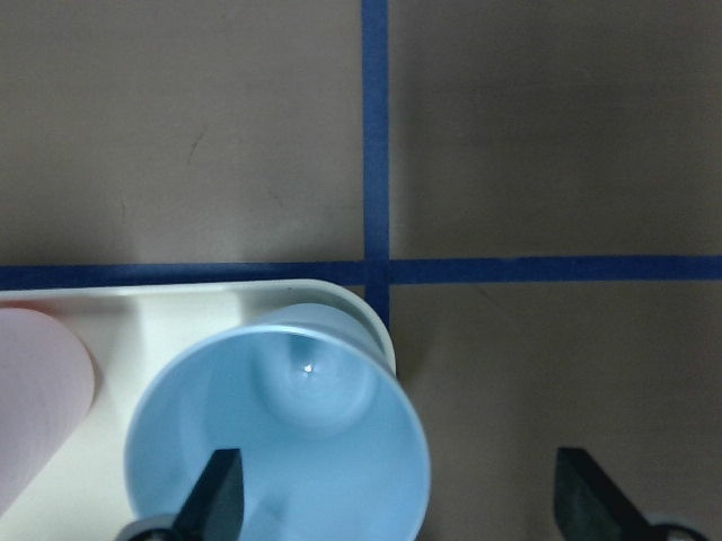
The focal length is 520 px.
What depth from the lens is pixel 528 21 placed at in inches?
7.61

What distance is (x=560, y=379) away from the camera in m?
0.21

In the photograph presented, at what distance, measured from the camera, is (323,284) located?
0.20 meters

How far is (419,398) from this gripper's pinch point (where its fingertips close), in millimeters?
57

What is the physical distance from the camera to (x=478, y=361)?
213 mm

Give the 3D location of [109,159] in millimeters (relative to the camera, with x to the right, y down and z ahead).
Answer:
(-98, -44, 202)

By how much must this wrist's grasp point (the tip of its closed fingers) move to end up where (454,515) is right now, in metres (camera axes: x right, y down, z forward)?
(0.026, 0.046, 0.063)

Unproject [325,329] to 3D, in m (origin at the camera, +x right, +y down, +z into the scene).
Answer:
(-0.012, 0.018, 0.163)

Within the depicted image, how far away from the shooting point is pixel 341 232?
0.21m

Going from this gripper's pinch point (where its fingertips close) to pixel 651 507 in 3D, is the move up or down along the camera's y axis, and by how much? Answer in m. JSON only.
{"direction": "down", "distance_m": 0.043}

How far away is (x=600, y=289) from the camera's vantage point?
20.8 centimetres

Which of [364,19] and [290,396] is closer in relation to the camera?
[364,19]

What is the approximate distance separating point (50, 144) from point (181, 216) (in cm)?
5.7

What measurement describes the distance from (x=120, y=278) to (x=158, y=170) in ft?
0.15

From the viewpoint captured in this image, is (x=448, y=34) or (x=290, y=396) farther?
(x=290, y=396)

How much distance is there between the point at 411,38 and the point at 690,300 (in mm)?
150

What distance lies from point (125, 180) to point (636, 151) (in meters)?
0.20

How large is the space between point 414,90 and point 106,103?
0.384 feet

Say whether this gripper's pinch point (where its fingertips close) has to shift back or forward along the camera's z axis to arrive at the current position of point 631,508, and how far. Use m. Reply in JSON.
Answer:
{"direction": "back", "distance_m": 0.047}

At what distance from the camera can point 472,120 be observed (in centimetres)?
19.9

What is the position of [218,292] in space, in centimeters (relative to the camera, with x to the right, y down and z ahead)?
(-5.8, 0.8, 20.7)

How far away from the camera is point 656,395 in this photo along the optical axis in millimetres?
214

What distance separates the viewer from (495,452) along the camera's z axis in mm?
219

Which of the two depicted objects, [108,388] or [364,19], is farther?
[108,388]

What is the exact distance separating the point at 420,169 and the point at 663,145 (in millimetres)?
93
